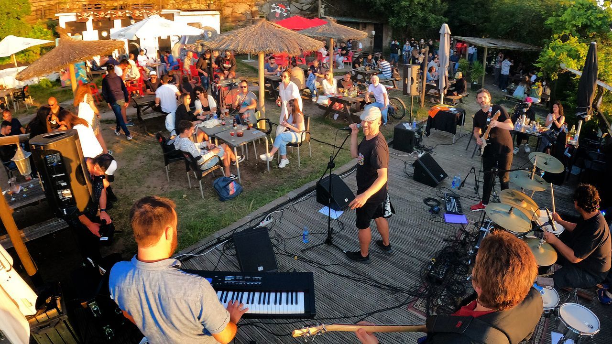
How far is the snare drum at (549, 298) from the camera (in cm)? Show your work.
Opposite edges: (548, 286), (548, 313)
Real span ≈ 27.5 cm
Span in pixels = 313 − 286 = 27 px
Focal length ≈ 360 px
Depth = focal length × real span / span in pixels = 360 × 27.5 / 27 = 366.7 cm
